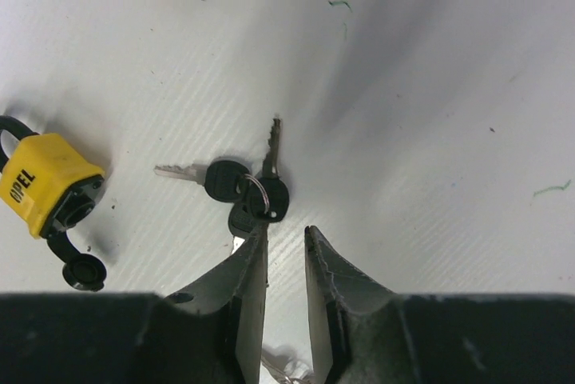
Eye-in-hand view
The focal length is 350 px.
Would the centre of the photo get closer to the yellow OPEL padlock if the yellow OPEL padlock were nudged slightly leftward?
=> no
Which should a helper touch first if told to work through the objects from right to left in this photo, the yellow OPEL padlock or the key located at (221, 179)?
=> the key
